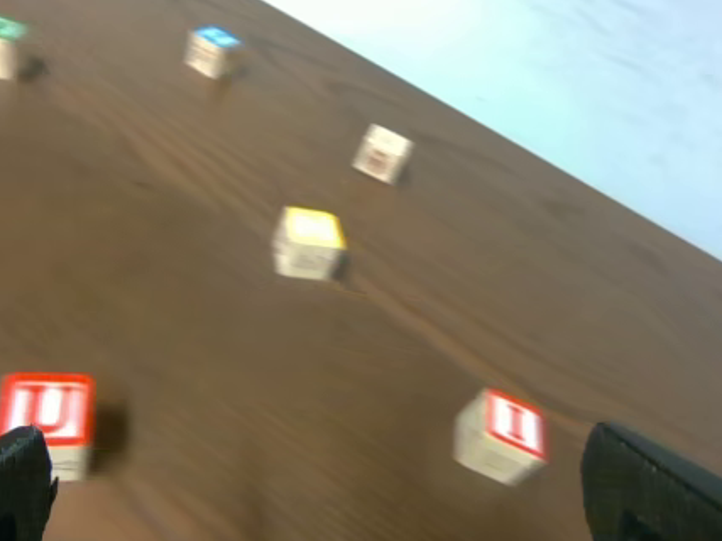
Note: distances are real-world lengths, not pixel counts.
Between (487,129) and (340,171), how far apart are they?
23.7 cm

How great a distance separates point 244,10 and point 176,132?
0.272 metres

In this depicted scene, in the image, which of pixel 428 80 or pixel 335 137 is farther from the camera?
pixel 428 80

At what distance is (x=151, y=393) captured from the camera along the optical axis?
244 mm

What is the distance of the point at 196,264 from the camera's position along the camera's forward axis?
30.8 cm

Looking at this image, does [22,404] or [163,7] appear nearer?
[22,404]

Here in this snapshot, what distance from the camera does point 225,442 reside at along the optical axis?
0.243 m

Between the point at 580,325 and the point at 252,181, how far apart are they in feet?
0.843

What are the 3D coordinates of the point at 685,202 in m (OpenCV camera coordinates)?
(0.327, -0.070, 0.585)

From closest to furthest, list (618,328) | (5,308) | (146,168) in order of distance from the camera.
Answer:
(5,308) → (146,168) → (618,328)

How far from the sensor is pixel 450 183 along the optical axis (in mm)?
488

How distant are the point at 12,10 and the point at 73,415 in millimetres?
391

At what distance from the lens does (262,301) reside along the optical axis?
0.308m

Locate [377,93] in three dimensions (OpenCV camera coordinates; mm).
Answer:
(16, -180, 562)

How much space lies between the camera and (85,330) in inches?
9.93

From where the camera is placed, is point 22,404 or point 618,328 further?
point 618,328

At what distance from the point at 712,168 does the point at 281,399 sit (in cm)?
50.5

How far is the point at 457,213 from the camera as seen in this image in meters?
0.456

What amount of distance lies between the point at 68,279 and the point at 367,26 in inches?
18.54

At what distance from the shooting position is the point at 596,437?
0.310ft

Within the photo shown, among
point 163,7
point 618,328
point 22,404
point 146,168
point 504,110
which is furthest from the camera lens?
point 504,110

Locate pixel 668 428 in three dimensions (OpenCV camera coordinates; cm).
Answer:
(19.5, 10.1, 36.9)

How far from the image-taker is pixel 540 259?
1.493 feet
